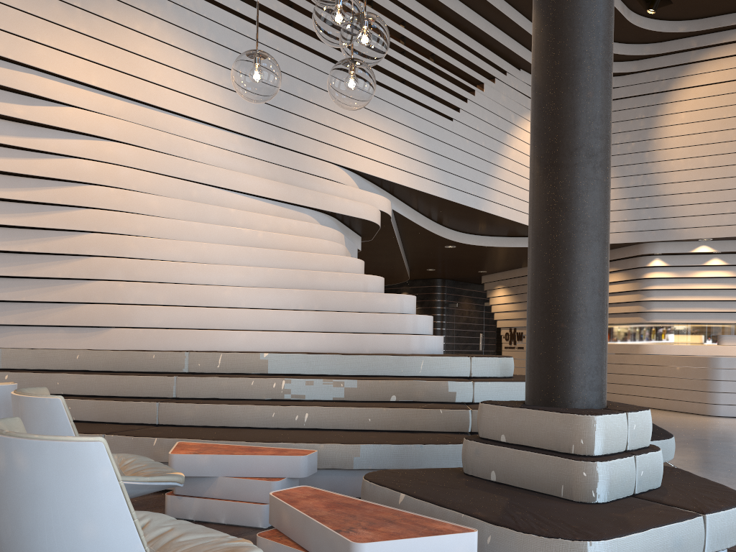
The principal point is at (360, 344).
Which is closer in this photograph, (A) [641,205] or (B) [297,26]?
(B) [297,26]

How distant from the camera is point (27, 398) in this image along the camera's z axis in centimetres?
253

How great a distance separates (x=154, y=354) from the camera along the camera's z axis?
4835 millimetres

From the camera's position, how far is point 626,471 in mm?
2665

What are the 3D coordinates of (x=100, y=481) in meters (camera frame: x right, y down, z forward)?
(-0.60, 0.32, 1.46)

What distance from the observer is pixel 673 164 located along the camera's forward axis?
987 cm

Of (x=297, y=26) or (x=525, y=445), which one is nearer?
(x=525, y=445)

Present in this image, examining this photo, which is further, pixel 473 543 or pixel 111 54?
pixel 111 54

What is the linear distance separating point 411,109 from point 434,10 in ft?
4.91

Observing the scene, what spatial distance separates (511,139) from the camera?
940 centimetres

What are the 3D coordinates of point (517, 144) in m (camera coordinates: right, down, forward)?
(2.35, -3.02, 9.53)

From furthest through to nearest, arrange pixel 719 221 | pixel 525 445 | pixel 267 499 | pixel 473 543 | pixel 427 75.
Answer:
pixel 719 221 > pixel 427 75 > pixel 267 499 > pixel 525 445 > pixel 473 543

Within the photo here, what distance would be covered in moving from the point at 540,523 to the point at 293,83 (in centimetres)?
524

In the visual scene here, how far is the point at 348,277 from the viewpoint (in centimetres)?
561

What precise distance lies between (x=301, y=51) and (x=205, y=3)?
1.12m

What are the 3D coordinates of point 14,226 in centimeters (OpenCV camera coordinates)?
(-255, -87, 468)

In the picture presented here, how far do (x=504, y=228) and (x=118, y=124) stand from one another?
6.68m

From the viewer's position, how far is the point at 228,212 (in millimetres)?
5534

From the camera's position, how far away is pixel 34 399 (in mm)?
2521

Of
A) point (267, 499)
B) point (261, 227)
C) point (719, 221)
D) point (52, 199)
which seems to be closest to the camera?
point (267, 499)

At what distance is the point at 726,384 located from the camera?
9507mm

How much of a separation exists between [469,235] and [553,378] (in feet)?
26.3

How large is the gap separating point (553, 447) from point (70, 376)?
362cm
